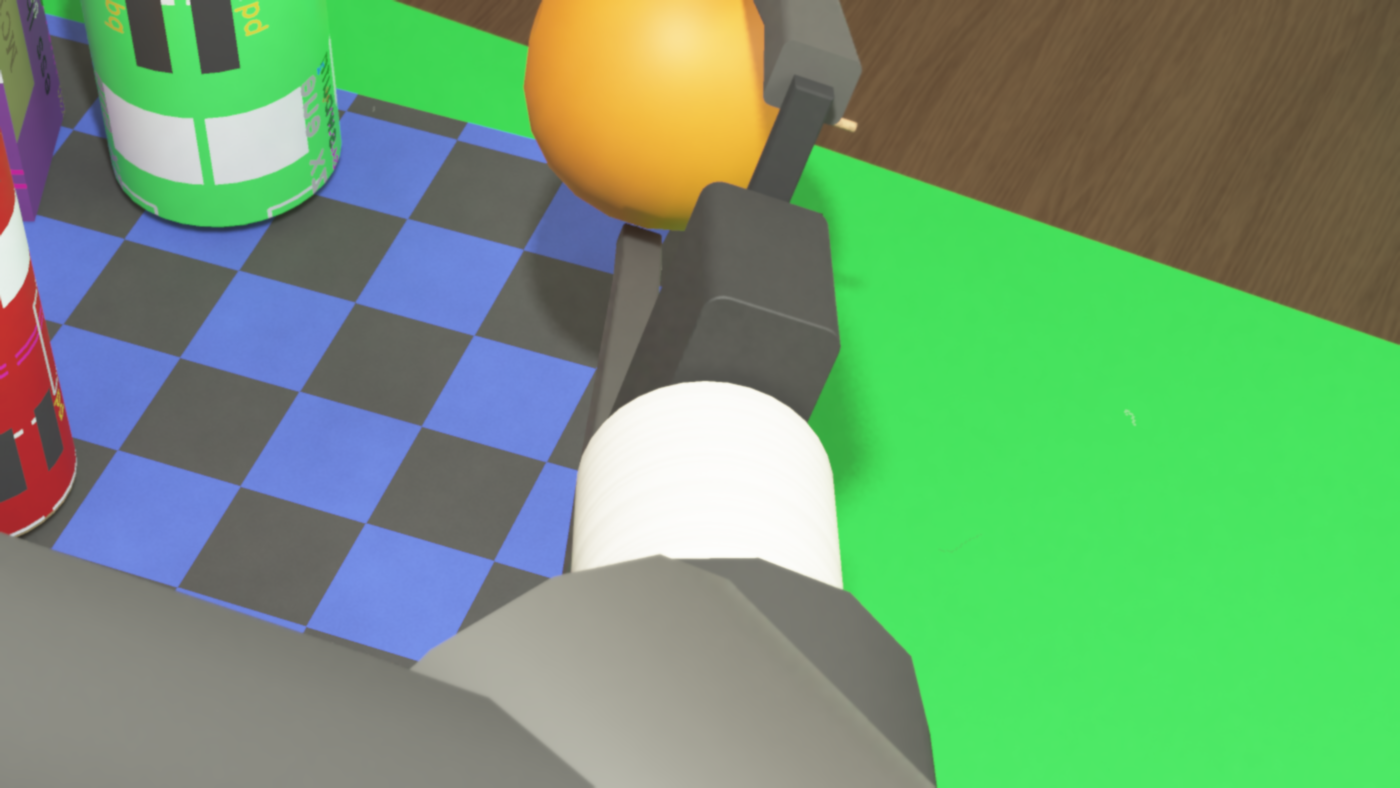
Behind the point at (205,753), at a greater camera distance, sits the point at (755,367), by 165 millimetres.
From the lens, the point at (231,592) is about 741 millimetres away.
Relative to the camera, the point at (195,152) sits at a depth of 806 millimetres.
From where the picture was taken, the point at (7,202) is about 682 millimetres away.
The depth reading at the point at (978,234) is 840 millimetres.
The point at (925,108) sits 1939 millimetres from the camera.
